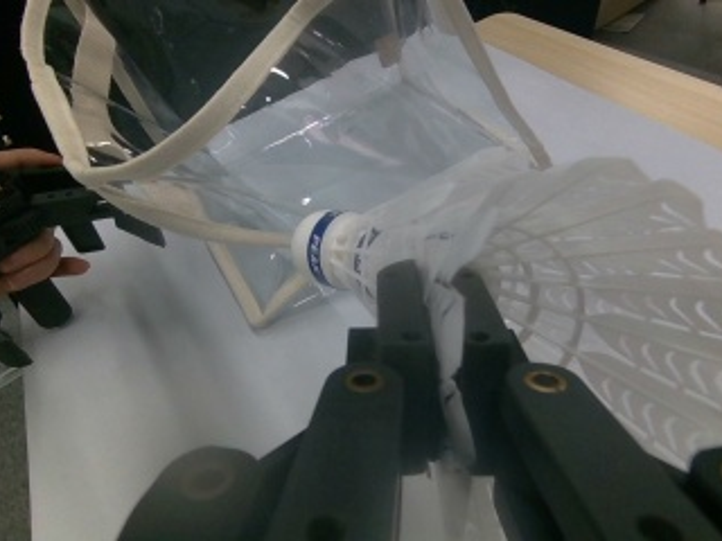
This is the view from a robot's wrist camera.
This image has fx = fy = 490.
distance from camera to the skirt seen at (580, 271)? Roughly is fine.
Looks like 6in.
From where the camera stands, is pixel (244, 447) or pixel (623, 289) closer?
Should be pixel (623, 289).
whats closer to the camera pixel (427, 276) or pixel (603, 213)
Pixel (427, 276), I think.
What is the direct line distance between pixel (34, 206) and pixel (603, 224)? Roughly is fine.
12in
What distance separates pixel (34, 206) from the camera? Roughly is fine.
That's 12in.
Which has more distance from the camera: pixel (163, 287) or pixel (603, 224)?
The farther one is pixel (163, 287).
What is the true 3D distance from pixel (244, 447) to the skirt seen at (580, 271)? Roughly is fine.
8in or so.
